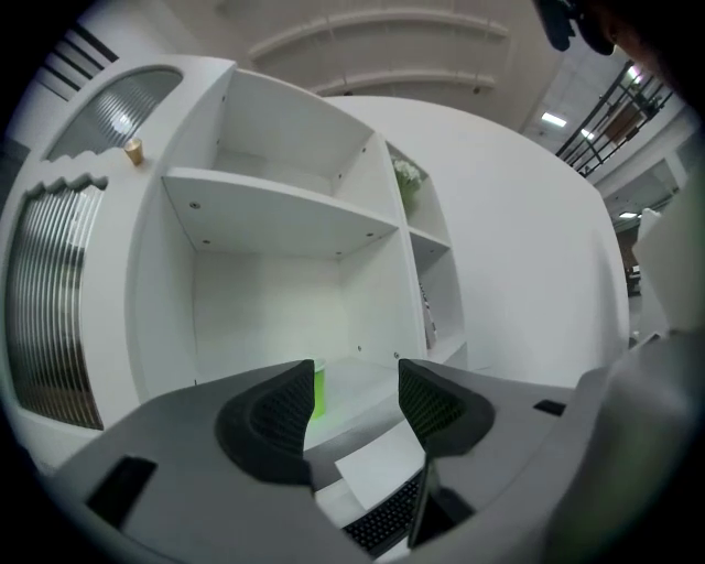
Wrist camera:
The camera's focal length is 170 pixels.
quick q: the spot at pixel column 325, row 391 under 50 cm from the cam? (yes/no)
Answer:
yes
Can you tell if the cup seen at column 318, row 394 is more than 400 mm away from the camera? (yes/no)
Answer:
no
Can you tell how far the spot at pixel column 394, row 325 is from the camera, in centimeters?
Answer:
34.8 cm
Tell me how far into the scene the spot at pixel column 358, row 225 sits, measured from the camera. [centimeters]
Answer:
30.8 cm
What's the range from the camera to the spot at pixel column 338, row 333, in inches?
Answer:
18.5 in
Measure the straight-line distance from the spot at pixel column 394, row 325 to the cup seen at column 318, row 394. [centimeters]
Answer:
20.8 cm
